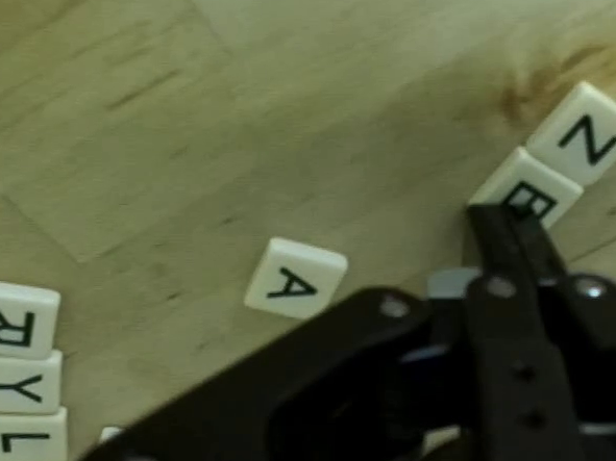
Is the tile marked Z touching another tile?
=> Yes, the Z tile is touching the tile next to it.
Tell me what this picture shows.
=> A black gripper reaches over a pale wooden surface with several cream letter tiles scattered on it.
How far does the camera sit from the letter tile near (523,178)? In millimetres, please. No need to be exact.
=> Maybe 163 mm.
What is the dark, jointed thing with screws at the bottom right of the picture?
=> A black gripper
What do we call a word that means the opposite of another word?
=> A word that means the opposite of another is called an antonym.
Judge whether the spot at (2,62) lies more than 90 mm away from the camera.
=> yes
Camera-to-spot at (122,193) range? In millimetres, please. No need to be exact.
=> Looks like 161 mm.
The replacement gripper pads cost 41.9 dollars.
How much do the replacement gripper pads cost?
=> The replacement gripper pads cost 41.9 dollars.
